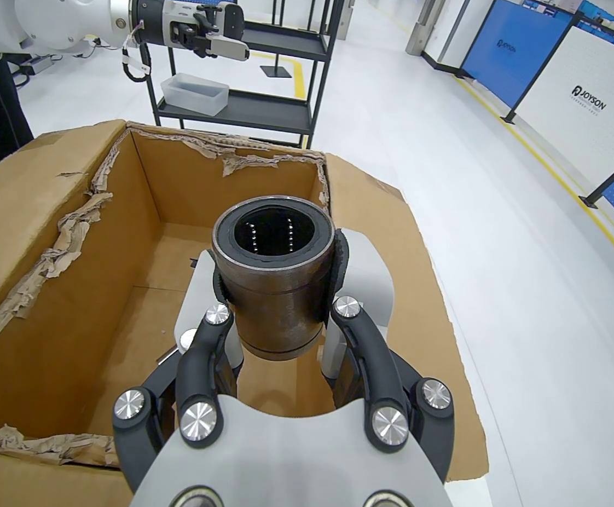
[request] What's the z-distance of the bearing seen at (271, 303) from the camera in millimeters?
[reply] It's about 100 mm away.
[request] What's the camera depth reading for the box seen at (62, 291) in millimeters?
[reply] About 205 mm.
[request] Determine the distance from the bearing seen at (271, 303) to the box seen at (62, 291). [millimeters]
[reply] My estimate is 215 mm.
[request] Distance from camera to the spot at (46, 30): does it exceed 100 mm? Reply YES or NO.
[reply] YES
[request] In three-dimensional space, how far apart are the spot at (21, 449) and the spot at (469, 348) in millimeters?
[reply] I'd say 1356 mm.
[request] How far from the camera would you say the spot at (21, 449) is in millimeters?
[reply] About 124 mm from the camera.
